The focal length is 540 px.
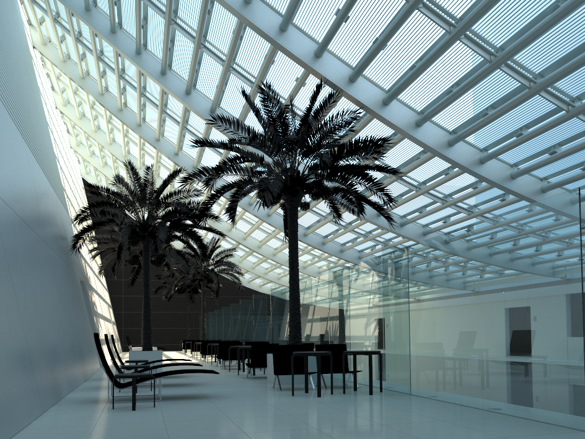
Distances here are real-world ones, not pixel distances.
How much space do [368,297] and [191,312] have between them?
32.0m

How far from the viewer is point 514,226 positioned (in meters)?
7.00

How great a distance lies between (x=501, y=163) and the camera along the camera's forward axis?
14.1 metres

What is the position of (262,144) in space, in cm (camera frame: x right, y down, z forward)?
(-63, -153, 1179)

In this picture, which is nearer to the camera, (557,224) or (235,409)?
(557,224)

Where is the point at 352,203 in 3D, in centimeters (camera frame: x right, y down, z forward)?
(159, -40, 1469)

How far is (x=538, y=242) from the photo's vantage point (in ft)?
21.5

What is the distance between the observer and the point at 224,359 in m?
17.5

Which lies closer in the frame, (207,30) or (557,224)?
(557,224)

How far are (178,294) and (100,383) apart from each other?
2654cm

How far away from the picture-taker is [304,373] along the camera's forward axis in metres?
10.2

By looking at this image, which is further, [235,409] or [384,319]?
[384,319]

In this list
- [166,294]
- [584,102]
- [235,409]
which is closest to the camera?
[235,409]

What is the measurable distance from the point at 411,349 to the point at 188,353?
87.5 ft

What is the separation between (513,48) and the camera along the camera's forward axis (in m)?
10.3

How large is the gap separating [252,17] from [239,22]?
0.86 m

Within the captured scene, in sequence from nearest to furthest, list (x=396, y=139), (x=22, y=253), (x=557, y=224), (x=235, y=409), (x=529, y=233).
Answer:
(x=557, y=224)
(x=529, y=233)
(x=235, y=409)
(x=22, y=253)
(x=396, y=139)

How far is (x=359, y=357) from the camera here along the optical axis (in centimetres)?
1145

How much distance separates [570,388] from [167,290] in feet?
124

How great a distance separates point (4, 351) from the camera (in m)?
6.18

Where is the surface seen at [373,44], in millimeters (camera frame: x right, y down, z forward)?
(1753, -3722, 12554)

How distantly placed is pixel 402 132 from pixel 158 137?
1337cm

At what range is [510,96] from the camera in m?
12.0
